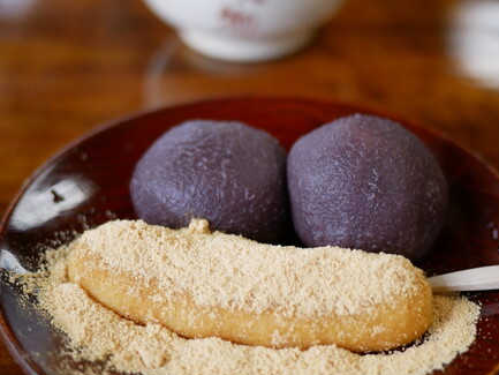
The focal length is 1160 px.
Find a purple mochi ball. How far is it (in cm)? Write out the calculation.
Location: (367, 187)
Edge pixels: (288, 163), (445, 212)
Span in the image = √((445 − 288)² + (212 − 163)²) = 164 px
Physical span ≈ 4.7 cm
Distance = focal length × physical span / span in the image = 1160 × 4.7 / 164 = 33.2 cm
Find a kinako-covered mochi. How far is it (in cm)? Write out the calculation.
Location: (251, 286)
Edge pixels: (68, 262), (431, 310)
Span in the image = √((431 − 68)² + (310 − 262)²) = 366 px
Physical span ≈ 9.8 cm
Distance = focal length × physical span / span in the image = 1160 × 9.8 / 366 = 31.1 cm
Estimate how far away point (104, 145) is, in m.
0.367
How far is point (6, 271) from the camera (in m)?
0.316
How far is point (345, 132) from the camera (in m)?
0.339
